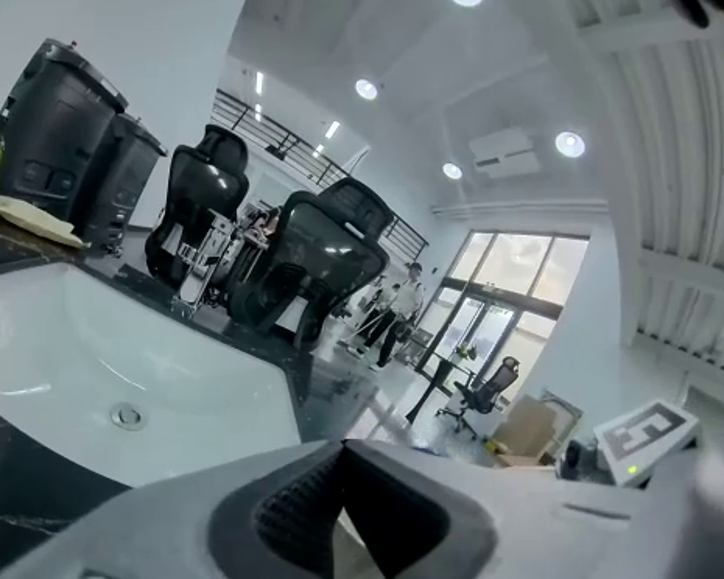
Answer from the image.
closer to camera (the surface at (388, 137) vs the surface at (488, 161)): the surface at (488, 161)
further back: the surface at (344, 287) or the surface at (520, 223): the surface at (520, 223)
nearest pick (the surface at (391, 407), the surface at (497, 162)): the surface at (391, 407)
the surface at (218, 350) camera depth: 0.32 meters
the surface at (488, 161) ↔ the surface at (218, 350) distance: 6.19 meters
